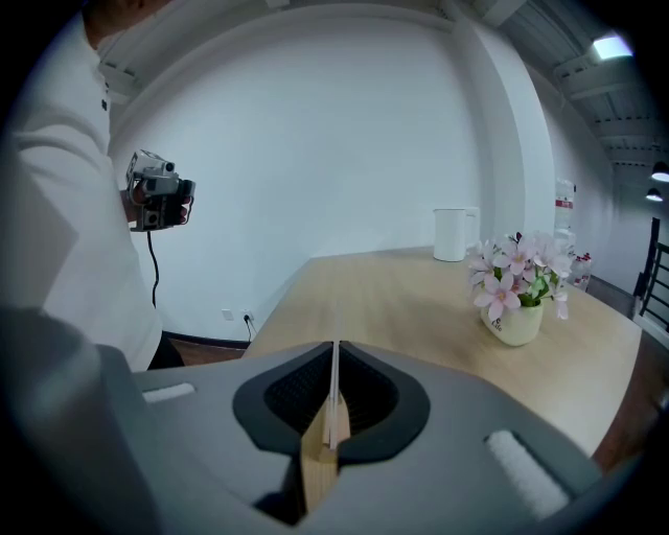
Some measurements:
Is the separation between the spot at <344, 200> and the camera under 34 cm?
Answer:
no
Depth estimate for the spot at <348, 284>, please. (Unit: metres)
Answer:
0.516
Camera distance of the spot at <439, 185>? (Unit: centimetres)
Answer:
77.4
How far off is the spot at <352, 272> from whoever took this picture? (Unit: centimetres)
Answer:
62.3
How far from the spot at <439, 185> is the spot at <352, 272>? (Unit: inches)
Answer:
29.6
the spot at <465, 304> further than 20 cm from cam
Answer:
yes
